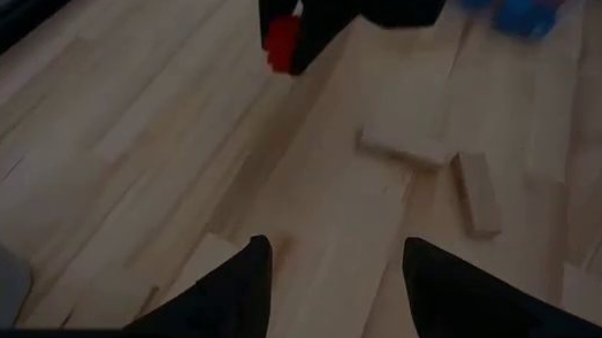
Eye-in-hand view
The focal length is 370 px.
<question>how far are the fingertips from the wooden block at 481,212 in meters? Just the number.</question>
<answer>0.236</answer>
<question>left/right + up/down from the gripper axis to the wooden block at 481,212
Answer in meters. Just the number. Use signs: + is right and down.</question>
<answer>(0.131, 0.063)</answer>
